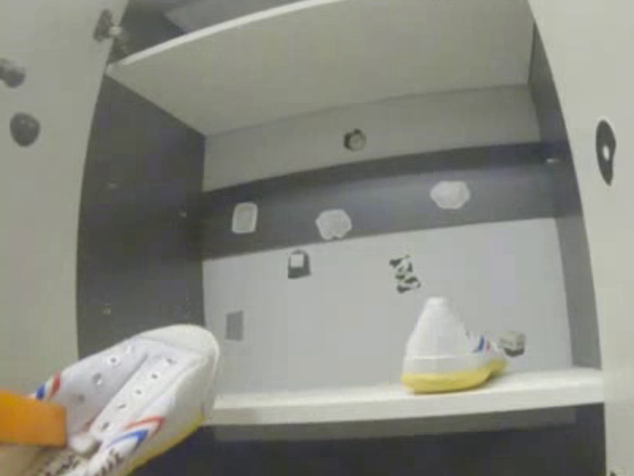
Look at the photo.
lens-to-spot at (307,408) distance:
13.8 in
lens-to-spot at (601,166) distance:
10.4 in
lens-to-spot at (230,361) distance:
26.9 in
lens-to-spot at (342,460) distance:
21.7 in
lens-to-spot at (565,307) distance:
21.3 in
